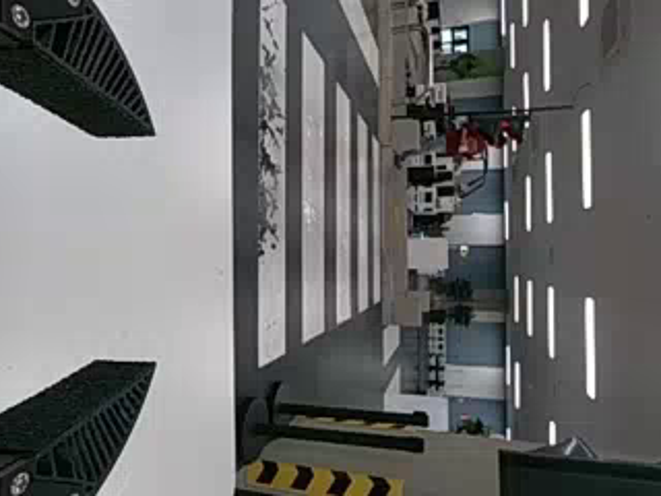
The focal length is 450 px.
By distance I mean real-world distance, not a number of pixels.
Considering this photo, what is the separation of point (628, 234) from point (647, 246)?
0.467 meters

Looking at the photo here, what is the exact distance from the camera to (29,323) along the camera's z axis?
0.315 m

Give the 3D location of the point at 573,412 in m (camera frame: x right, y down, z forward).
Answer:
(3.496, 2.375, 6.586)

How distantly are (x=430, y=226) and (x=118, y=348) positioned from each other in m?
10.105

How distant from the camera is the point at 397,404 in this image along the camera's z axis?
280.96 inches

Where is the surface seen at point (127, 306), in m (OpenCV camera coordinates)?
(-0.191, 0.055, 0.413)

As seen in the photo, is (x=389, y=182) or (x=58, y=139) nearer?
(x=58, y=139)

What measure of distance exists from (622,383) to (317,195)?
12.316 ft

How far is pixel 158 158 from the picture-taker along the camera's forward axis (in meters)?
0.458

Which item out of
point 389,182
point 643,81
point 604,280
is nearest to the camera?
point 643,81

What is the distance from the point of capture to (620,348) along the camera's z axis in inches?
187.31

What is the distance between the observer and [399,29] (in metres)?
6.679

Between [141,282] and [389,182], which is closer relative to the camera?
[141,282]

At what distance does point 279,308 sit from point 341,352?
1.665 meters

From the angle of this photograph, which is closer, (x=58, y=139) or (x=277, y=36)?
(x=58, y=139)

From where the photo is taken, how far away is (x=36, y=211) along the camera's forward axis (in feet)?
1.053

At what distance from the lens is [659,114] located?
3.850 m

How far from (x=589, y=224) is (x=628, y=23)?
92.63 inches

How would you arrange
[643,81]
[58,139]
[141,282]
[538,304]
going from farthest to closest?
1. [538,304]
2. [643,81]
3. [141,282]
4. [58,139]

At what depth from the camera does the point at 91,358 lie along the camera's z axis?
37.1cm

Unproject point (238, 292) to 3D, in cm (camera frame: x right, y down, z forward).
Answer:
(-46.4, 22.3, 223.8)

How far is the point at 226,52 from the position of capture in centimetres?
59.5

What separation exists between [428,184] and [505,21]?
6.046 meters
